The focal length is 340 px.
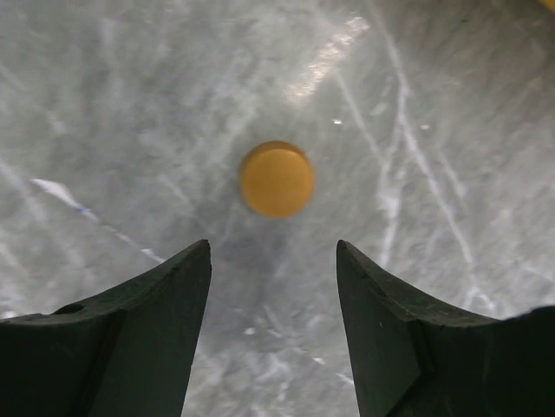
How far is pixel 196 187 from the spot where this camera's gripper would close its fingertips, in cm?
6.3

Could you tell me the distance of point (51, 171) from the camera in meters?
0.174

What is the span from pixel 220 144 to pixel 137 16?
0.068 metres

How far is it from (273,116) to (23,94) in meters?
0.120

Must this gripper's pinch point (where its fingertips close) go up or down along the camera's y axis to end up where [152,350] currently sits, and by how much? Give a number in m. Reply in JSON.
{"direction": "down", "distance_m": 0.018}

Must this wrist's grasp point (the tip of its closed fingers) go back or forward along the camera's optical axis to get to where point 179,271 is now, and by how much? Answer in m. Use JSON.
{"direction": "back", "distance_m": 0.043}

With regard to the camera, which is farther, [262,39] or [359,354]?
[262,39]

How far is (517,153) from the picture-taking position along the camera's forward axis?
200 millimetres

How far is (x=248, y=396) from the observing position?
0.244 meters

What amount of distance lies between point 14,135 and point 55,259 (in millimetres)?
69

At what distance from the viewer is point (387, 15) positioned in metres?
0.166

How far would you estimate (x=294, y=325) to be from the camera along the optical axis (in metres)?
0.226

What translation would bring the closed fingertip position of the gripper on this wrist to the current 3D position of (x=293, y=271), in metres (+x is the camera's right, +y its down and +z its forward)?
(0.011, 0.022, 0.062)

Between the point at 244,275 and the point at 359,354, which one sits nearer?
the point at 359,354

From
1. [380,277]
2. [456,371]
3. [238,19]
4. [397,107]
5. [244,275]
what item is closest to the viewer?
[456,371]

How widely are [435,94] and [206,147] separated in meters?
0.126

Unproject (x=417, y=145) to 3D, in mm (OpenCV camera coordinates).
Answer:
(75, -34, 191)

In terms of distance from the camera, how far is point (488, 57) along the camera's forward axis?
0.586 feet

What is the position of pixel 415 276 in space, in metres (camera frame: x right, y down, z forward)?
(0.087, 0.046, 0.223)

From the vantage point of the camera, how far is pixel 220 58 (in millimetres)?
164

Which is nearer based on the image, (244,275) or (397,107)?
(397,107)

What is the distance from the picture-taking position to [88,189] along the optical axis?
0.179 metres

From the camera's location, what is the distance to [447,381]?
0.053 m

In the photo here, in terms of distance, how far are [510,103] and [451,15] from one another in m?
0.061

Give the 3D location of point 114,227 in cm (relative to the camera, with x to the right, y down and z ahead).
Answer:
(-9.4, 1.1, 18.8)

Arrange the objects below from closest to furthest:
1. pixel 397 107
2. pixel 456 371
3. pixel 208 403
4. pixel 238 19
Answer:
pixel 456 371, pixel 238 19, pixel 397 107, pixel 208 403

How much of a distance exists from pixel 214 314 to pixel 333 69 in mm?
160
